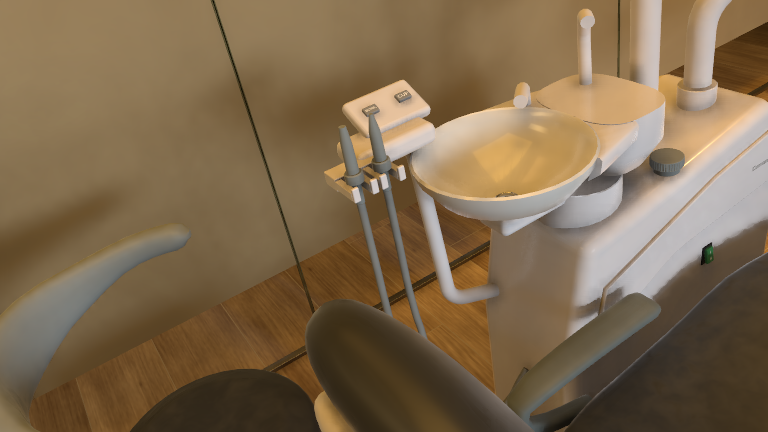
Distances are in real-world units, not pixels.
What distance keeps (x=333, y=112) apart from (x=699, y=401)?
1.02m

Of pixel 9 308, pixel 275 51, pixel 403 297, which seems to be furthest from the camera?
pixel 403 297

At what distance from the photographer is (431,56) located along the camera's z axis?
1719mm

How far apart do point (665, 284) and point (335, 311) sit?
96.2cm

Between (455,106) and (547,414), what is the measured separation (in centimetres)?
99.4

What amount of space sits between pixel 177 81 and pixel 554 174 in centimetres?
82.3

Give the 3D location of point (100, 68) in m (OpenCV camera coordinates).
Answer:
(-0.559, -0.291, 1.306)

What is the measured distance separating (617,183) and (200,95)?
882mm

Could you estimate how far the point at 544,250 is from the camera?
1.12 meters

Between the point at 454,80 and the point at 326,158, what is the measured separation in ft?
1.38

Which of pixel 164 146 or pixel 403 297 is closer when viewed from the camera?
pixel 164 146

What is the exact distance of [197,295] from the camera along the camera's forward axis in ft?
5.33

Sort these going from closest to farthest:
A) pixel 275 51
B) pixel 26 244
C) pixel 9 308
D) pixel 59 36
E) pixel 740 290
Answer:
pixel 9 308 → pixel 740 290 → pixel 59 36 → pixel 26 244 → pixel 275 51

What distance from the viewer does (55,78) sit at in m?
1.27

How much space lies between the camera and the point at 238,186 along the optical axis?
5.144 ft

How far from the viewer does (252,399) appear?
114.7 cm

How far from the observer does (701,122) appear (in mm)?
1179

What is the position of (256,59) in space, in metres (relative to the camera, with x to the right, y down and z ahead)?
(-0.283, -0.348, 1.470)

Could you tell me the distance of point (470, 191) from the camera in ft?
3.45

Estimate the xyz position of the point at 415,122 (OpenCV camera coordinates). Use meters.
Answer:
(0.048, -0.143, 1.009)

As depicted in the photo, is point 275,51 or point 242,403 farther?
point 275,51

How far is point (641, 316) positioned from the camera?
1036mm
